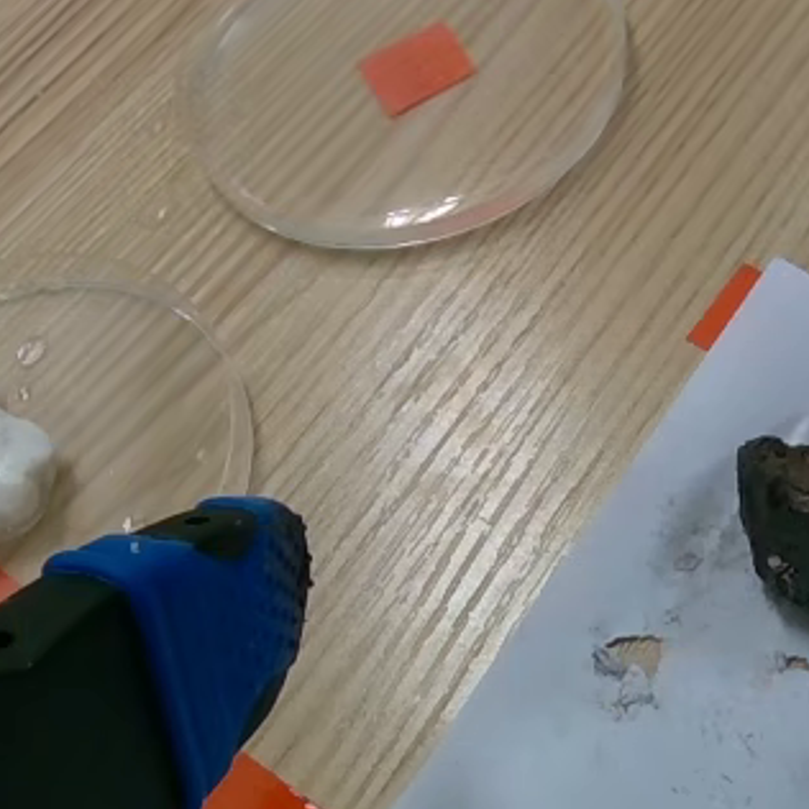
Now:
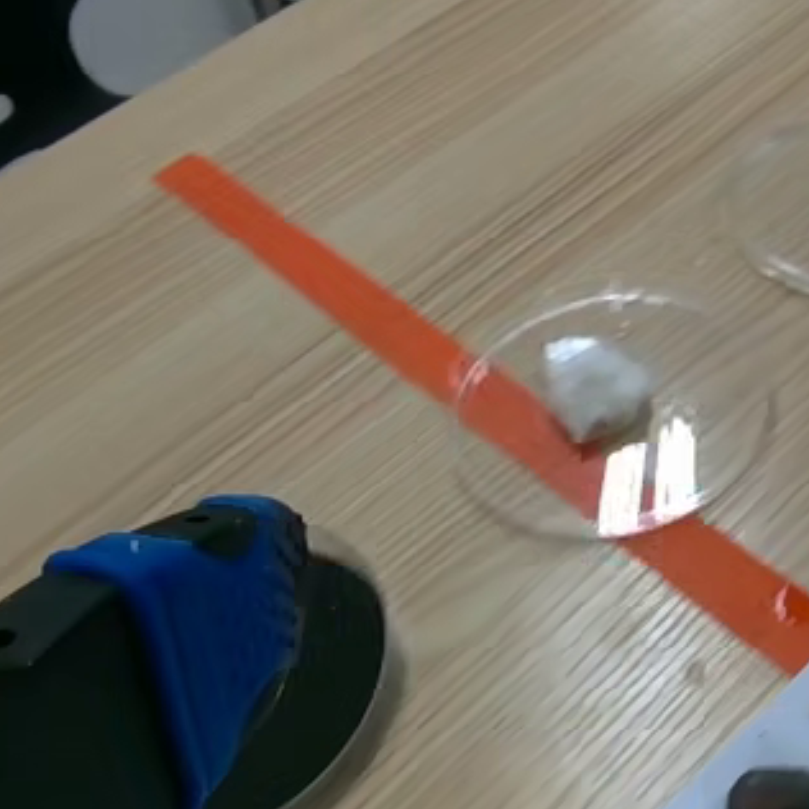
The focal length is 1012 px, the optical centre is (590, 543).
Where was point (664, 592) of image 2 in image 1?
out of view
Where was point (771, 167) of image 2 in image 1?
[264, 38]
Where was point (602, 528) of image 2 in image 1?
out of view
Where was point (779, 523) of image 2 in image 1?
hidden
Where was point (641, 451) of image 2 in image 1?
hidden
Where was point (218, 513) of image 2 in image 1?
on the gripper
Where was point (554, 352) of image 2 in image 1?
out of view
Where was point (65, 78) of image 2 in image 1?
out of view
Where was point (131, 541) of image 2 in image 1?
on the gripper
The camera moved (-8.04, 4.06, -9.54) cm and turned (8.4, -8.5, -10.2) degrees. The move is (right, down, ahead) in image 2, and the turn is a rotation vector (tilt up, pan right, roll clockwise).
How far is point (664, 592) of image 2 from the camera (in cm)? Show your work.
In image 1: out of view, so can't triangulate
Depth ≈ 24.8 cm
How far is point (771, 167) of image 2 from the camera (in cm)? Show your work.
In image 1: (264, 38)
Lens distortion: small
Without the rotation = (264, 38) rotated by (-8.4, 8.5, 10.2) degrees = (510, 191)
Disparity in x = 510 - 771 = -261 px
Pixels from centre = 510 - 590 = -80 px
Depth = (focal length * move right - pixels from centre * move ahead) / disparity = (1012 * (-8.04) - (-80) * (-9.54)) / (-261) = (-8136.48 - 763.2) / (-261) = -8899.68 / (-261) = 34.1 cm
